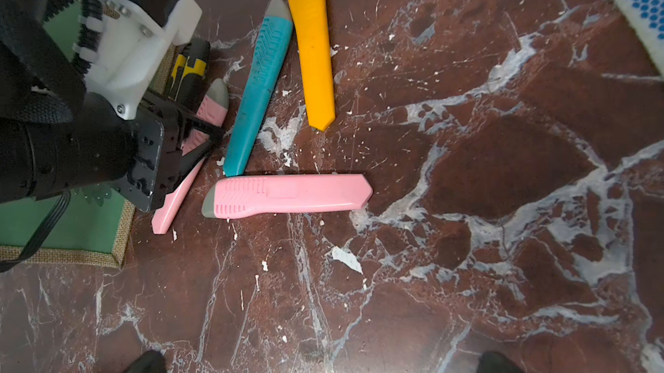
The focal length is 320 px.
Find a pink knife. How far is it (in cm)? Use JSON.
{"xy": [243, 196], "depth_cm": 26.8}
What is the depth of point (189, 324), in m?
0.295
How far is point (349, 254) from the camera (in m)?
0.231
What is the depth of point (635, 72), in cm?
17.1
